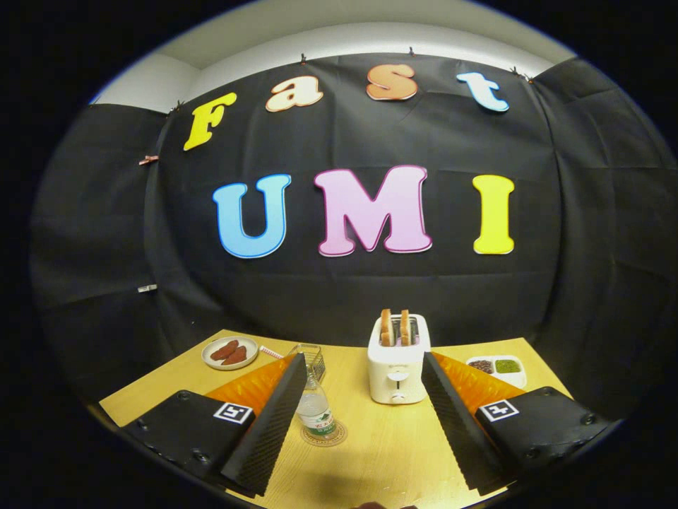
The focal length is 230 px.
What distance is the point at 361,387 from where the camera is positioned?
0.442 meters

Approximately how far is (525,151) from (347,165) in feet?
2.109

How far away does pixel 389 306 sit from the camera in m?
0.708

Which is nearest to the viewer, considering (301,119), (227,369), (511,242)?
(227,369)

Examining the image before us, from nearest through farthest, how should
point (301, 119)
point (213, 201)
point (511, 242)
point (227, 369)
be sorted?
point (227, 369)
point (511, 242)
point (301, 119)
point (213, 201)

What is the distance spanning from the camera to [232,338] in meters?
0.703

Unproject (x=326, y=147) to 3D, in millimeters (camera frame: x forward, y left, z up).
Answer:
(689, 50, 403)

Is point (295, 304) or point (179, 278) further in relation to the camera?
point (179, 278)

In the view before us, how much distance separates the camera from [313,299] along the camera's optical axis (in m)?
0.760

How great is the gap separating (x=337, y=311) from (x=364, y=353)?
0.635 ft

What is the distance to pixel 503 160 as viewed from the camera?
22.33 inches

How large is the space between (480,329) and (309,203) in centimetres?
75.6

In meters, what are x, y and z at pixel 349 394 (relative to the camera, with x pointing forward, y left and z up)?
(0.420, -0.014, -0.351)

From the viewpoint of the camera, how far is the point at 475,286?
25.24 inches

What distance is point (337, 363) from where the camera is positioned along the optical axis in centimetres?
56.2

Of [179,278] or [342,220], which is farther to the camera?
[179,278]

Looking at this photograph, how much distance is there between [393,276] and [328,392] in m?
0.428

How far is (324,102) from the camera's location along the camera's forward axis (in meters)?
0.669

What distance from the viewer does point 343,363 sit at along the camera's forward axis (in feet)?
1.829

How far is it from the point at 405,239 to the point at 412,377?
45.2cm

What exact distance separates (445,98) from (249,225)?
878 mm

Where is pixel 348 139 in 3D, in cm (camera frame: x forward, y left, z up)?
(67.1, -2.0, 43.0)
